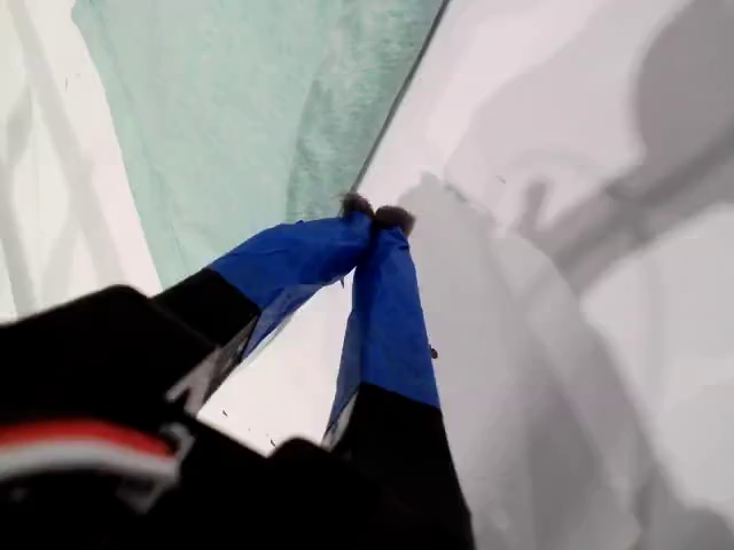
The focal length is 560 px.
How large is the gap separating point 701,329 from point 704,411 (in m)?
0.020

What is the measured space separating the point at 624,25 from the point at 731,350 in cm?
8.1

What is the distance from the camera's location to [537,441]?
0.549ft

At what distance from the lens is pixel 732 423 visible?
13.3 centimetres

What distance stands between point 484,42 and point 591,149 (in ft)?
0.147

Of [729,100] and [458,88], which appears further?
[458,88]

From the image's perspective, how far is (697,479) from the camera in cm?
13.9

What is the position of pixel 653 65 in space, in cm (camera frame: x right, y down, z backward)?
(6.8, -4.9, -13.4)

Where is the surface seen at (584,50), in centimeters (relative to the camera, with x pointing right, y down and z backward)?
(5.6, -5.7, -14.4)

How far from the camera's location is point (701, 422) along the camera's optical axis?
5.43 inches

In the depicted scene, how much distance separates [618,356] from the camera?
15.0cm

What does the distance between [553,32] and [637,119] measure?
0.108 ft

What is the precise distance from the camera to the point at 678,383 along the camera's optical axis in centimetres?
14.0

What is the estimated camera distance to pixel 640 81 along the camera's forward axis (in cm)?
13.6

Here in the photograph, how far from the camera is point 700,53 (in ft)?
0.417

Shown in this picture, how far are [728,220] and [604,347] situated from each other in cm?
4.3

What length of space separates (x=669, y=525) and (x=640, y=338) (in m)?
0.048

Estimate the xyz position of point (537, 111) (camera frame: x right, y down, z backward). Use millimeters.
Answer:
(48, -45, -156)

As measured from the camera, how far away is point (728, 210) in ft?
0.422
